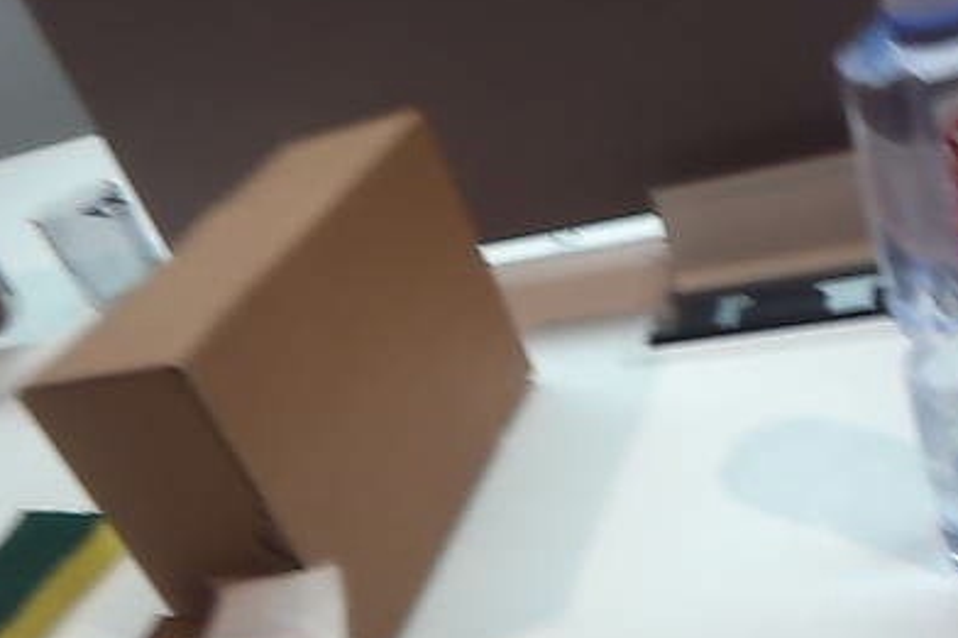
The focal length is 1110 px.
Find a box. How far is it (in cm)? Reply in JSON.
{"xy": [299, 397], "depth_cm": 46.5}
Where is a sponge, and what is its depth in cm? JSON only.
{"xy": [6, 605], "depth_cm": 60.7}
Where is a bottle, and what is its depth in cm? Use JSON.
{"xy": [956, 72], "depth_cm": 31.6}
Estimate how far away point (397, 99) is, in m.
0.75
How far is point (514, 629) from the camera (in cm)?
49.1
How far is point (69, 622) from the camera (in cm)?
62.0
